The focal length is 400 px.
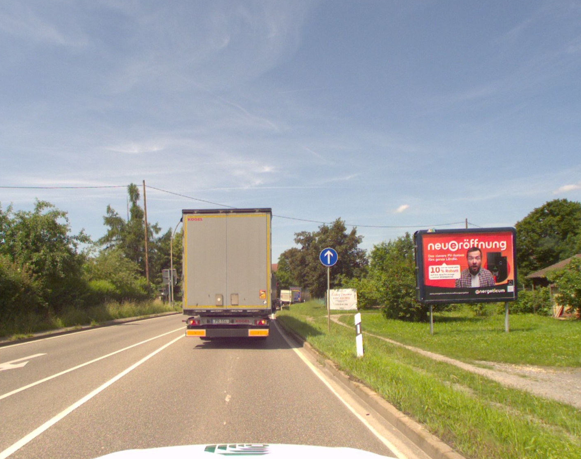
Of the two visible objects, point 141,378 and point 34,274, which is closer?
point 141,378

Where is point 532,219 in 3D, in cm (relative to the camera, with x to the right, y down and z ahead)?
(3089, -77, 5824)

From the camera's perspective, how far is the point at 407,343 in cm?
1447

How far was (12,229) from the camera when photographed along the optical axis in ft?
57.9

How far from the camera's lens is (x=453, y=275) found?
53.7ft

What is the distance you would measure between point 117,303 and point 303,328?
56.2ft

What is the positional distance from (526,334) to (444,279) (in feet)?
10.8

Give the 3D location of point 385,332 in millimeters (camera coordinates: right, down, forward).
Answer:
(3975, 4417, 17518)

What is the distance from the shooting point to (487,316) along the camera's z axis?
23983 mm

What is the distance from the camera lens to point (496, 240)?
16803 mm

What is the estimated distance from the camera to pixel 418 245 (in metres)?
16.5

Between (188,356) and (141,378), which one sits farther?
(188,356)

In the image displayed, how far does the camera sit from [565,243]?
53.0 meters

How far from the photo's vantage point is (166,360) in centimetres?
872

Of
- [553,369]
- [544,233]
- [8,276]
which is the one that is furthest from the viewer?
[544,233]

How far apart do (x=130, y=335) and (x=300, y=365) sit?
28.7 feet

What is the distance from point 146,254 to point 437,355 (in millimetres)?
34346

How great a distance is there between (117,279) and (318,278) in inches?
756

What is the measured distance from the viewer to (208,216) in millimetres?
11401

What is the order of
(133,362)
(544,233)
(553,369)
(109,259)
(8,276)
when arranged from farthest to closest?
(544,233) > (109,259) > (8,276) > (553,369) > (133,362)

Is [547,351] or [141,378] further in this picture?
[547,351]

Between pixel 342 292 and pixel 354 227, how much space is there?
23.3ft

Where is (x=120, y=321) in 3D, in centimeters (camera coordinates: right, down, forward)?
(-965, 506, 2083)
